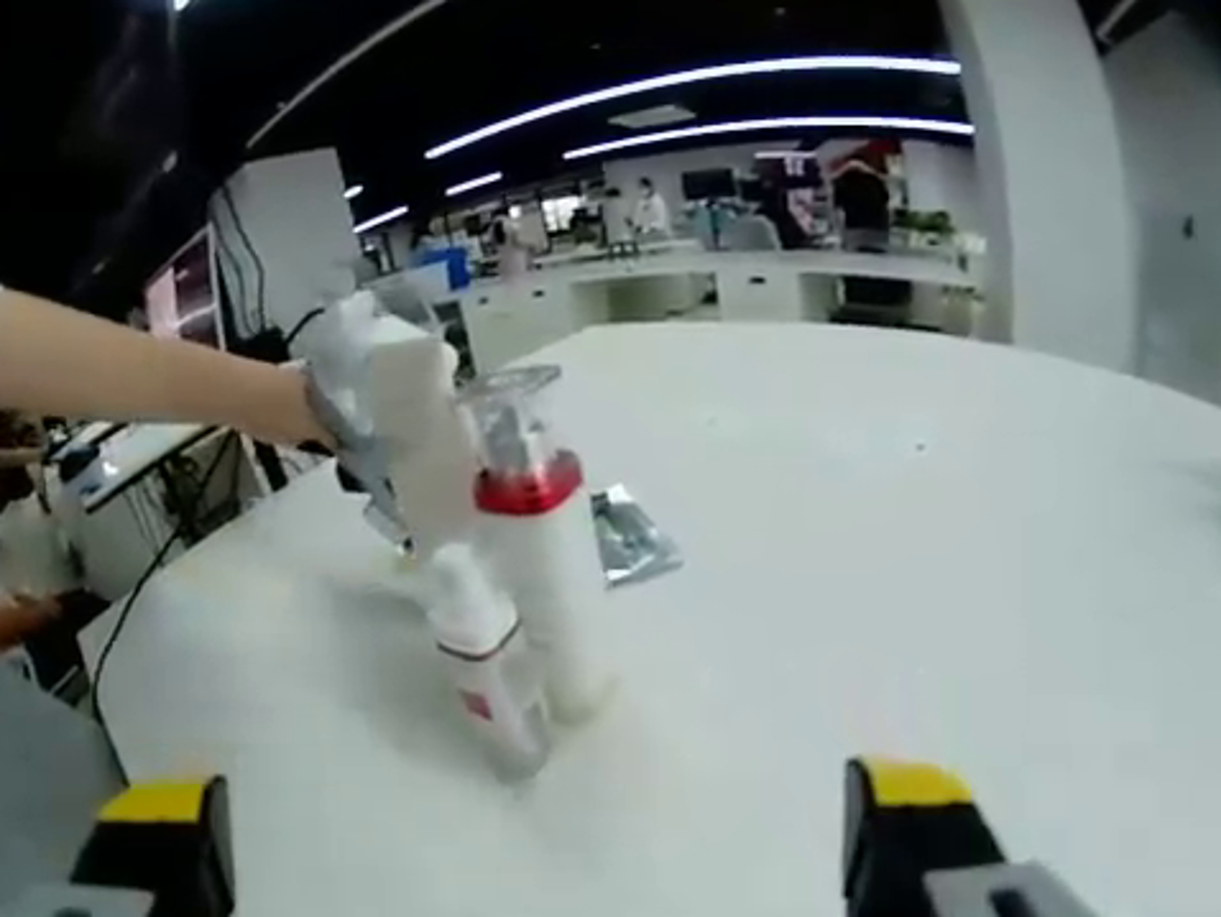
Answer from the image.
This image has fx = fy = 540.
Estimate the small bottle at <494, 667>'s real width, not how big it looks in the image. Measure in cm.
3.1
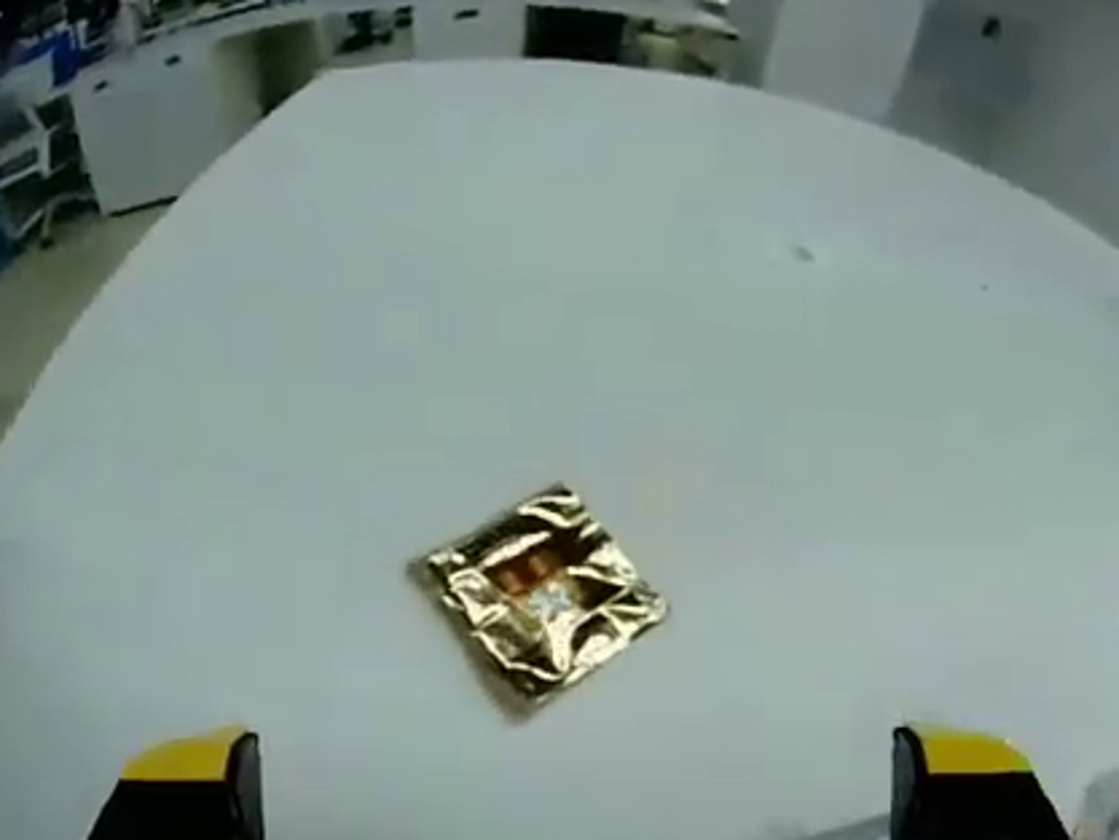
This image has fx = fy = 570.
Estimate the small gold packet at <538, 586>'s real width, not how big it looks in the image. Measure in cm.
5.9
